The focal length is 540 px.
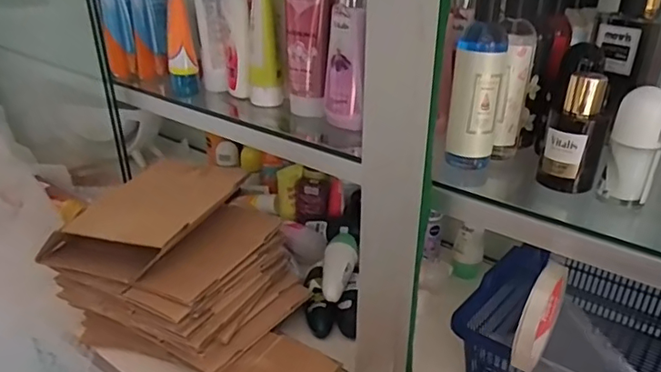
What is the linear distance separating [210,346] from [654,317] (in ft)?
1.76

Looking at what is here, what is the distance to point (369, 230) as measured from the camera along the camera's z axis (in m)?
0.48

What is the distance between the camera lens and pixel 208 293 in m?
0.55

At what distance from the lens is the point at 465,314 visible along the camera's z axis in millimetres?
553

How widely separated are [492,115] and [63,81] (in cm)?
93.2

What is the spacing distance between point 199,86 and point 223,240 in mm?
195

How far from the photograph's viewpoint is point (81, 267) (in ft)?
1.95

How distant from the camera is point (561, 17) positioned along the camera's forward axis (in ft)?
1.67

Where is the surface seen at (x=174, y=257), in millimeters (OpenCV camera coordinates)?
(-165, 78, 581)

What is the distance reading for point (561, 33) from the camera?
50.5cm

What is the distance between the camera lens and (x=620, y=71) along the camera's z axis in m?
0.51

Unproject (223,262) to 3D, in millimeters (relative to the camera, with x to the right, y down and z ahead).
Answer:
(-123, 90, 629)

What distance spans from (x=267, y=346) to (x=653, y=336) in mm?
477

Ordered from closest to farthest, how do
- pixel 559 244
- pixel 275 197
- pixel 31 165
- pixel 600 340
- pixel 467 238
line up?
pixel 559 244
pixel 600 340
pixel 467 238
pixel 275 197
pixel 31 165

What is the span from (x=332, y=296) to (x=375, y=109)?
0.28 meters

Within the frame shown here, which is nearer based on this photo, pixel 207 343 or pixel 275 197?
pixel 207 343

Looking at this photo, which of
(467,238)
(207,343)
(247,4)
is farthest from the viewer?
(467,238)

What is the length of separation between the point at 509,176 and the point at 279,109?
0.930ft

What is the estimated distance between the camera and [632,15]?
49.7 cm

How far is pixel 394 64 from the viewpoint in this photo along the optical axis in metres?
0.43

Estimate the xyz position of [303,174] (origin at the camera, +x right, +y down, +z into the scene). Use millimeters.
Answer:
(-39, -16, 821)

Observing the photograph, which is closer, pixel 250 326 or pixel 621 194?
pixel 621 194

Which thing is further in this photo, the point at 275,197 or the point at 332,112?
the point at 275,197
